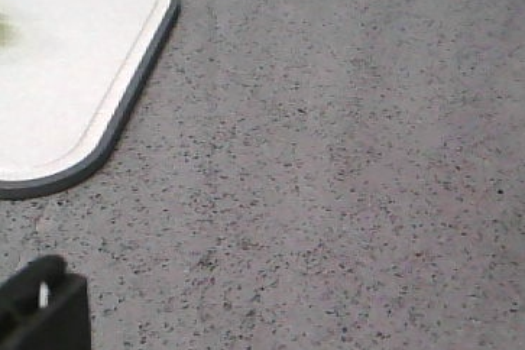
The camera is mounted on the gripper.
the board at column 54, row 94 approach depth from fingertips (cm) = 29.6
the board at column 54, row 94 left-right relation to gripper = left
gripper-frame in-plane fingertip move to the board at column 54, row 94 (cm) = 14.7 to the left; 7.0 down
